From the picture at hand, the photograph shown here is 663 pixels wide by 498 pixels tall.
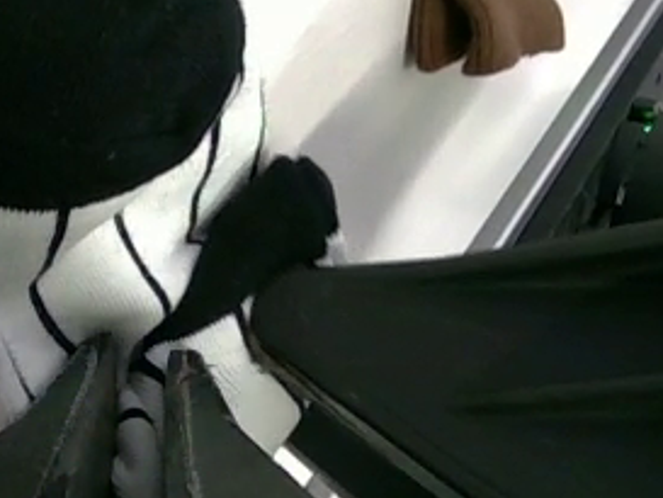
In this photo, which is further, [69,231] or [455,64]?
[455,64]

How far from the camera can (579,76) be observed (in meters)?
0.376

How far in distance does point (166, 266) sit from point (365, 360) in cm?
3.4

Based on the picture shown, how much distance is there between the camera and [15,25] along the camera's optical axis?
0.366 ft

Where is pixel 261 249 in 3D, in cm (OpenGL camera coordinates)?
(-1.2, 0.0, -15.6)

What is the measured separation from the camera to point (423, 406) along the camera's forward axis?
0.146 metres

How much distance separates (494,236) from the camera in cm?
33.6

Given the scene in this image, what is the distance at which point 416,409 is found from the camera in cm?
14.6

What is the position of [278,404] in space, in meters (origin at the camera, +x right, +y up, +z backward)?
(-0.009, -0.027, -0.165)

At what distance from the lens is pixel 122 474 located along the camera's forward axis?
133 millimetres

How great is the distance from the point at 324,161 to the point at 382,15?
0.035 metres

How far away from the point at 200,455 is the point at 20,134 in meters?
0.048

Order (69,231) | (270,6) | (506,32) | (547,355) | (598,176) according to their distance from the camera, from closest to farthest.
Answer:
(69,231), (547,355), (270,6), (506,32), (598,176)

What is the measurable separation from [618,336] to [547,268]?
1.4 centimetres

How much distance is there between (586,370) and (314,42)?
8.2 centimetres

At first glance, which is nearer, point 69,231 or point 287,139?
point 69,231

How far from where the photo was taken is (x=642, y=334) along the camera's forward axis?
0.152m

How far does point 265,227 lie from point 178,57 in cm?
3.8

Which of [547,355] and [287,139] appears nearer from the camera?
[547,355]

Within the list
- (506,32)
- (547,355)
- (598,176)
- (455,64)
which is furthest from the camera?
(598,176)

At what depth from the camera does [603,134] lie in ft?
1.296

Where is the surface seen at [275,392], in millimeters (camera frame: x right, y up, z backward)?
(-10, -24, -162)

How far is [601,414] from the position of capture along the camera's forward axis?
0.146 m
